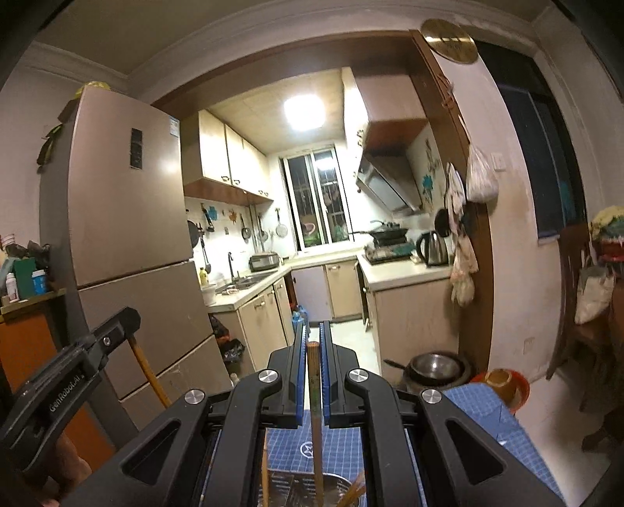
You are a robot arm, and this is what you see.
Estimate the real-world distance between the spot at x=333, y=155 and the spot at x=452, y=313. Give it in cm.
267.6 centimetres.
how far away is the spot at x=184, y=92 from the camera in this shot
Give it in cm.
98.5 centimetres.
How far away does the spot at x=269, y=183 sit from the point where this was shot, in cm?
305.8 centimetres.
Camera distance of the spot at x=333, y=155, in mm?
3105 millimetres.
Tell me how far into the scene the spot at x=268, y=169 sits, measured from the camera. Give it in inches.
121.9 inches.
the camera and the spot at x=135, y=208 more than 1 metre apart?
No.
